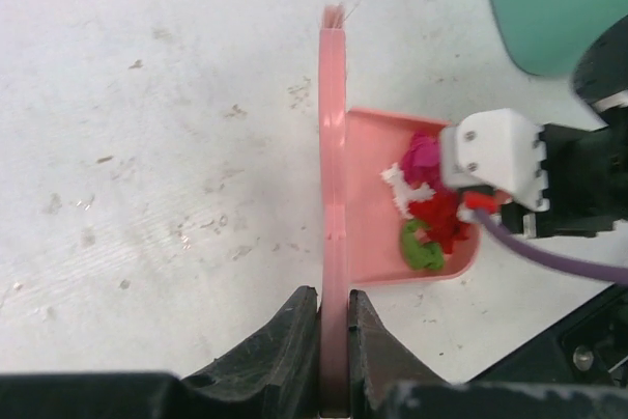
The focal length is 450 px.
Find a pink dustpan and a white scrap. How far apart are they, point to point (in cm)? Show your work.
Pink dustpan: at (366, 136), depth ≈ 41.1 cm
White scrap: at (405, 194), depth ≈ 41.5 cm
Offset across the image ≈ 6.4 cm
Depth offset = 41.5 − 41.1 = 0.4 cm
Straight-line distance = √(offset across the image² + depth offset²) = √(6.4² + 0.4²) = 6.4 cm
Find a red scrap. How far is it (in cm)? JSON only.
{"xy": [435, 210], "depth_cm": 40.7}
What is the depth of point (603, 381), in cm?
54.6
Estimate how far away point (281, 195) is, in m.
0.438
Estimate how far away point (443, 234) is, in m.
0.409
